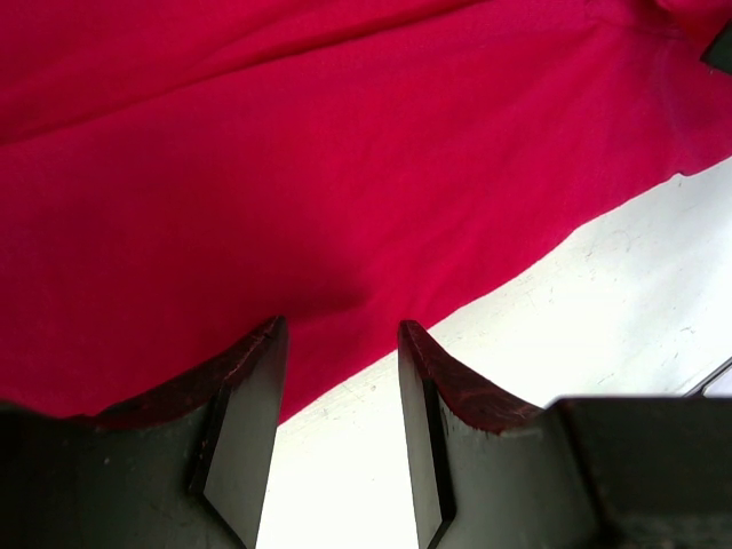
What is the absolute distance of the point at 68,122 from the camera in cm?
9.6

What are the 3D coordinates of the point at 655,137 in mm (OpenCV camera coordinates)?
(135, -64, 200)

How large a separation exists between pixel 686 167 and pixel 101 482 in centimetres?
26.8

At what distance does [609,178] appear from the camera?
7.75 inches

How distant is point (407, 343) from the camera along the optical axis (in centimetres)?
12.5

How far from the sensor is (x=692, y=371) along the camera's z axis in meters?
0.471

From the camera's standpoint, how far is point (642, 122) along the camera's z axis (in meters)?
0.192

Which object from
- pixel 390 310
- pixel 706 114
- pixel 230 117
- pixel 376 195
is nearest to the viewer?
pixel 230 117

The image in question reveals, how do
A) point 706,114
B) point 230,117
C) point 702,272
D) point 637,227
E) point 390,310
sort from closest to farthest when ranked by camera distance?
1. point 230,117
2. point 390,310
3. point 706,114
4. point 637,227
5. point 702,272

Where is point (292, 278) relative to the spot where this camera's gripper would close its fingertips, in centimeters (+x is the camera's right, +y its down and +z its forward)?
(-1.6, -1.7, -0.4)

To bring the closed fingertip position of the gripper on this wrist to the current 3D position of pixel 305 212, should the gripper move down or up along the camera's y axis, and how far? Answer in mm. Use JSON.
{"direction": "up", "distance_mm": 37}

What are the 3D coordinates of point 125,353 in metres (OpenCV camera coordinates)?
(-0.067, 0.022, 0.128)

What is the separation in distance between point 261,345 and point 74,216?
2.14 inches

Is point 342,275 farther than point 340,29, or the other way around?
point 342,275

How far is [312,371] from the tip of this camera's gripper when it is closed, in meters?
0.026

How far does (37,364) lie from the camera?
0.117 meters

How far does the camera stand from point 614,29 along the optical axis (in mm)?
160

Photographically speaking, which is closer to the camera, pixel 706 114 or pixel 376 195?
pixel 376 195

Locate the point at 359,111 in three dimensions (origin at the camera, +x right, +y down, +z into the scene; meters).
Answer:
(0.001, -0.049, 0.130)

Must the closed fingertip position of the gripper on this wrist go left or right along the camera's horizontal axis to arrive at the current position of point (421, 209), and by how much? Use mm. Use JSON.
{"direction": "right", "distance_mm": 28}

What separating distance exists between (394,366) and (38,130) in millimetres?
154

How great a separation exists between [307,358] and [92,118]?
0.099 meters

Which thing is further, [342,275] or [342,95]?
[342,275]

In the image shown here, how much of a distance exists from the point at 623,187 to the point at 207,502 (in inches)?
8.38

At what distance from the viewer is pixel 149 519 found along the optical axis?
6.2 cm

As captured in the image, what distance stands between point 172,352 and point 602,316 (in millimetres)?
265

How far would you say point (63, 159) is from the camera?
98 mm
